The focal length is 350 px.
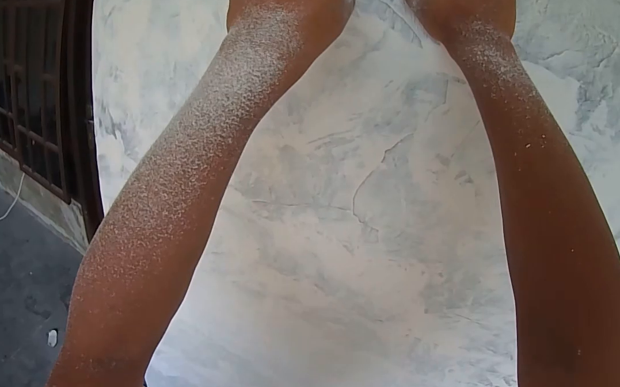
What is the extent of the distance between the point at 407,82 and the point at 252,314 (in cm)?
47.5

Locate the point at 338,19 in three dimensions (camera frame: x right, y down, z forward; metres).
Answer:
(0.019, -0.116, 0.212)

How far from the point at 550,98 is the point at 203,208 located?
0.320m

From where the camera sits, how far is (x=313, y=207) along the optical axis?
1.466ft

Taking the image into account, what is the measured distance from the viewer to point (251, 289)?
577mm

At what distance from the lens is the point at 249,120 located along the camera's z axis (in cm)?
19.5

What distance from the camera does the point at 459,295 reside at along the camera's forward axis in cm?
41.8

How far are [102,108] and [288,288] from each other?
0.441m

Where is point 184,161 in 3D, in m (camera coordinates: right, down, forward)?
(-0.070, -0.019, 0.190)

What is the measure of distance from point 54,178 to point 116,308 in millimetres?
1869

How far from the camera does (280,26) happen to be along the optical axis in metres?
0.188

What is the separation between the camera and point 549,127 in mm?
195

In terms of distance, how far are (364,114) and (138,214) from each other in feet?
0.840

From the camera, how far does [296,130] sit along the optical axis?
40.8 centimetres

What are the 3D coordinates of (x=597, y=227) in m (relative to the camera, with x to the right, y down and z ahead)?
(0.159, 0.011, 0.148)

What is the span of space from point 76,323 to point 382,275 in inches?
14.53

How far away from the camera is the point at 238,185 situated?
18.89 inches

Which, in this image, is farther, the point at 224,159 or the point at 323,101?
the point at 323,101

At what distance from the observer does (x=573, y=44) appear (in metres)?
0.243
